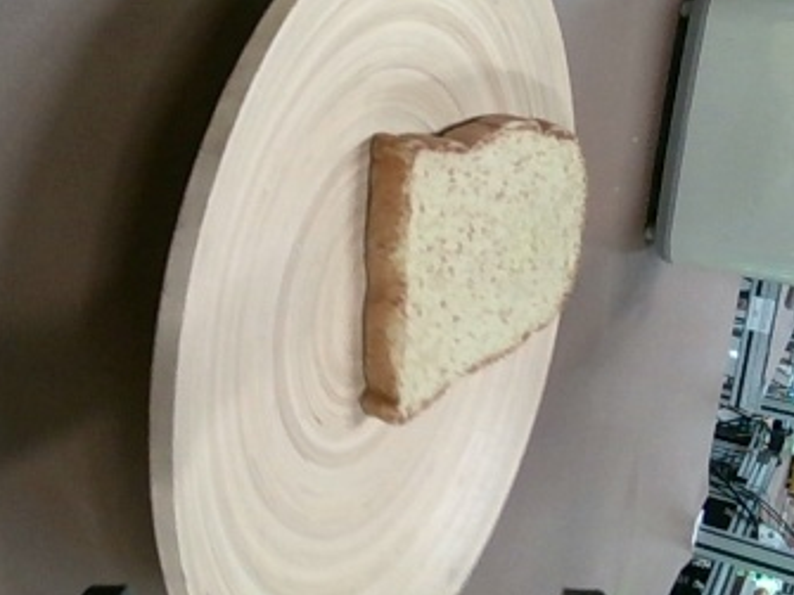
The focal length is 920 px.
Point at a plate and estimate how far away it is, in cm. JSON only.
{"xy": [290, 470], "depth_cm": 33.2}
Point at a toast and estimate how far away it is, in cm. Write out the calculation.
Position in the image: (470, 257)
Edge pixels: (471, 372), (477, 117)
Size in pixels = sqrt((477 - 471)^2 + (372 - 117)^2) = 255 px
True size: about 11.2 cm
Depth = focal length * true size / size in pixels = 920 * 11.2 / 255 = 40.4 cm
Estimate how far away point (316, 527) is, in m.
0.349
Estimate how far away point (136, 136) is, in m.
0.258
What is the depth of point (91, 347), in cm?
25.9
